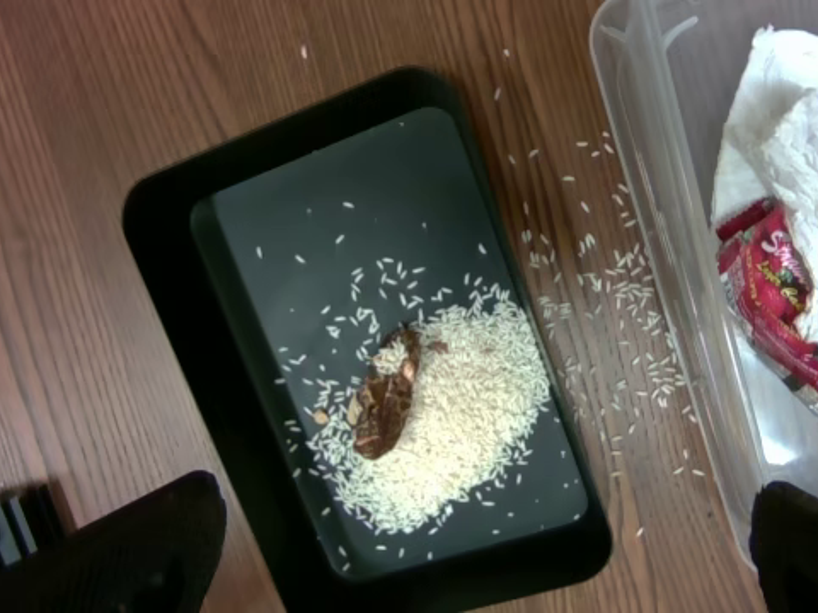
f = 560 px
Prompt: how much left or right till im lined up with the red wrapper near x=764, y=271
No need to be exact.
Response: right: 13 centimeters

Prompt: Tell me the sideways distance I'd have to cover to line up with the black tray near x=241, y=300. No need to be exact.
Response: left: 15 centimeters

Prompt: how far forward must the claw go to be level with the black tray
No need to be exact.
Response: about 22 centimeters

Prompt: Find the distance between the red wrapper near x=764, y=271 and the camera. No need to be exact.
Response: about 27 centimeters

